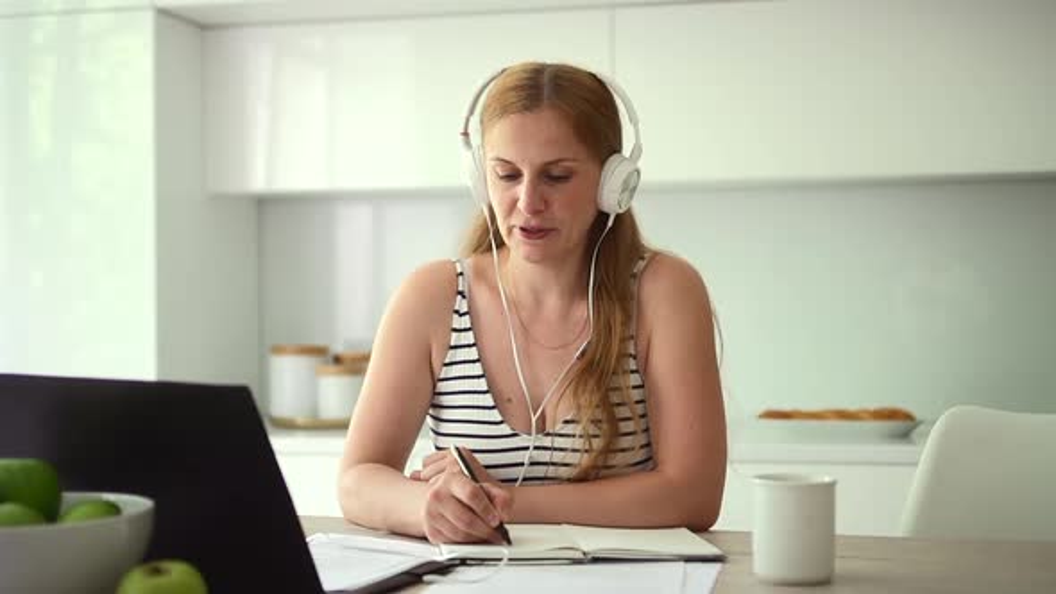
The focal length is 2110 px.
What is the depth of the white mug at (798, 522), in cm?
206.6
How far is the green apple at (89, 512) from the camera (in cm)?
168.4
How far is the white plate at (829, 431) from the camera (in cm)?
367.2
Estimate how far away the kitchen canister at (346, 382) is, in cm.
399.4
